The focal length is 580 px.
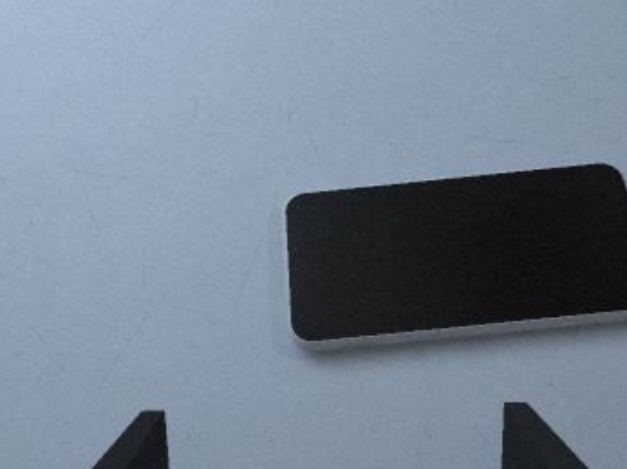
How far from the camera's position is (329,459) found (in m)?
0.220

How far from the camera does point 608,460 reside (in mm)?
209

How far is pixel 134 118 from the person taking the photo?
31.4 centimetres

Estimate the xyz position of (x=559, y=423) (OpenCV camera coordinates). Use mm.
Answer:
(95, 74, 217)

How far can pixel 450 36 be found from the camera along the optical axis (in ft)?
1.052

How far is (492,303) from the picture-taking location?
23.5 cm

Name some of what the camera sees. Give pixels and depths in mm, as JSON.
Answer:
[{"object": "phone", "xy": [465, 257], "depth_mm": 247}]

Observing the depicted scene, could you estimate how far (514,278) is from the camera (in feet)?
0.786

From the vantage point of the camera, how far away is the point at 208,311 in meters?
0.255

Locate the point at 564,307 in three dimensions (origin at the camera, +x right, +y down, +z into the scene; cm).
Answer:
(10.2, 3.0, 23.1)

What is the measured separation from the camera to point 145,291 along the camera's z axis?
263 millimetres
